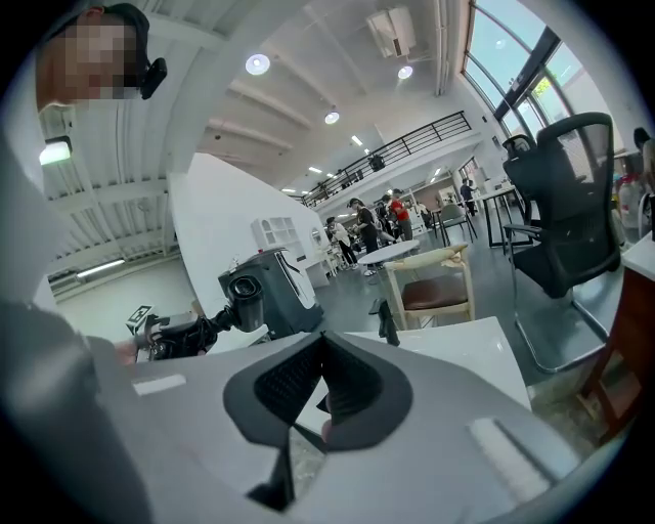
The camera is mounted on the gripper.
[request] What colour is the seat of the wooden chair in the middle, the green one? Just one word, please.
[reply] Brown
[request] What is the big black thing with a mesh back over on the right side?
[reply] An office chair
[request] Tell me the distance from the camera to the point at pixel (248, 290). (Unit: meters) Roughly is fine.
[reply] 0.3 metres
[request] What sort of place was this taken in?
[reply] It's a bright, open indoor workspace with a high white ceiling and a railed upper level.
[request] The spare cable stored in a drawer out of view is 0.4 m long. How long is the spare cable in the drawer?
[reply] 0.4 m
